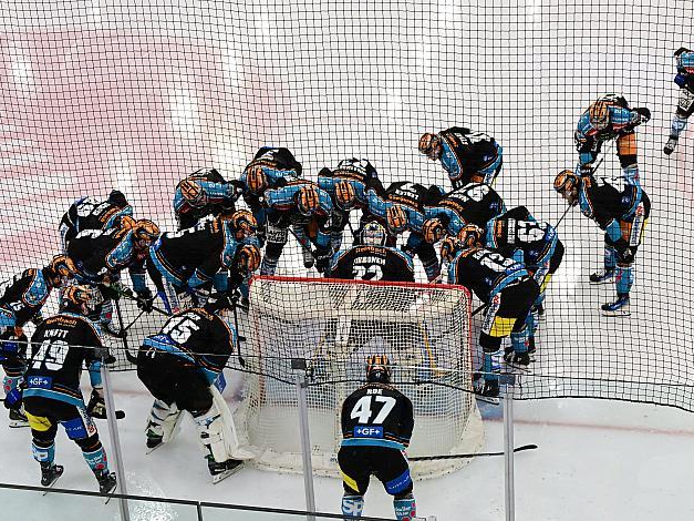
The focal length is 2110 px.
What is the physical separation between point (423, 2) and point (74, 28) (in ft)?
14.5

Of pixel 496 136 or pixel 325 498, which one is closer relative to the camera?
pixel 325 498

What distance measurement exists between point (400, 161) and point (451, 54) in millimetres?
3831

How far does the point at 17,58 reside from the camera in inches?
1004

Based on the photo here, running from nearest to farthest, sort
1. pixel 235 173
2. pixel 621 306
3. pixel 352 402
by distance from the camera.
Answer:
pixel 352 402
pixel 621 306
pixel 235 173

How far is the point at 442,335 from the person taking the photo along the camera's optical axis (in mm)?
11750

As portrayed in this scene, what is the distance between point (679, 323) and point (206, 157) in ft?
23.0

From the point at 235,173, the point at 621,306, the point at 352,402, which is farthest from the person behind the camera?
the point at 235,173

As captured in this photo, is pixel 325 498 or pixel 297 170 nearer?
pixel 325 498

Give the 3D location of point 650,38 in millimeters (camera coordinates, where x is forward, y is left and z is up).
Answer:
(23593, -3392, 2482)

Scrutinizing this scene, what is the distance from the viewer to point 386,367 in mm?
10359

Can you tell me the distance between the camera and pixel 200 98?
22.4 metres

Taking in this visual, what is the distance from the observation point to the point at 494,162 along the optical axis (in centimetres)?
1569

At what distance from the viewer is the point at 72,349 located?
1098 centimetres

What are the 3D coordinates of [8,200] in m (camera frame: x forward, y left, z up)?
(19.63, 3.15, 0.56)

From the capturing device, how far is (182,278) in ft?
43.5

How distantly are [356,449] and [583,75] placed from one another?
13.3 metres

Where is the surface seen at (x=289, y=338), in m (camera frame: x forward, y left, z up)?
(11.95, 0.33, -0.44)

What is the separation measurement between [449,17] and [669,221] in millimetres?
7981

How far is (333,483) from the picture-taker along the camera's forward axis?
11586mm

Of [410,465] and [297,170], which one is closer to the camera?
[410,465]

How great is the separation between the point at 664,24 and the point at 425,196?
417 inches

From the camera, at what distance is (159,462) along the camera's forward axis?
12094 mm
